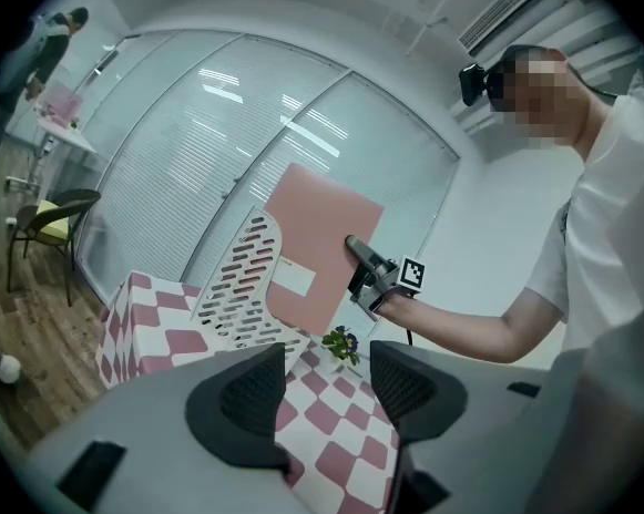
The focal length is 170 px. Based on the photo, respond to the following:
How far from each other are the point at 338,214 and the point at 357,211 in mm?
44

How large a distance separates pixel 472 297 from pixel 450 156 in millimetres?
1119

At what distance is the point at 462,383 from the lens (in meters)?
0.035

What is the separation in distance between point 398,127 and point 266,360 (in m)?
1.439

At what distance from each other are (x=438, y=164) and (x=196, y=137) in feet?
5.387

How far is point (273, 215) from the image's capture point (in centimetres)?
33.8

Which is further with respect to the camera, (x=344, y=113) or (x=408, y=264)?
(x=344, y=113)

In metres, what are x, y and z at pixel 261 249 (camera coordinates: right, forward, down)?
(-0.124, 0.331, -0.015)

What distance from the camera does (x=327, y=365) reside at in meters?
0.464

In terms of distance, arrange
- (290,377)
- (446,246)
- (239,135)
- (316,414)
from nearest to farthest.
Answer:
(316,414) → (290,377) → (239,135) → (446,246)

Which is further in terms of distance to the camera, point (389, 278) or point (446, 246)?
point (446, 246)

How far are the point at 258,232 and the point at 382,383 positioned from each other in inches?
12.84

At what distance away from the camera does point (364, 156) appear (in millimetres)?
922

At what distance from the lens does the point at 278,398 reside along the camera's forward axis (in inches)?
3.04

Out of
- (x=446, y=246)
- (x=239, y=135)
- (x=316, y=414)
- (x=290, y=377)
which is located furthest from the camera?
(x=446, y=246)

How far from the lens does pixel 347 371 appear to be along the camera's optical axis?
1.740 ft

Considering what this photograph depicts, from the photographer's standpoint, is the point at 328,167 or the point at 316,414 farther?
the point at 328,167

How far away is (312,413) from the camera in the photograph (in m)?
0.265

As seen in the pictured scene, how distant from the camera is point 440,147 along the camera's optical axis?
101.9 centimetres

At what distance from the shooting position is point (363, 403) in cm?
37.2

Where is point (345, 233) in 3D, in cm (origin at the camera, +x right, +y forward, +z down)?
(5.0, 35.3, -5.1)

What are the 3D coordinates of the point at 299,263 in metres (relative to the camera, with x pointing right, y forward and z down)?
(-0.046, 0.341, 0.012)

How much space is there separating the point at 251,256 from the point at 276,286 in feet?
0.263
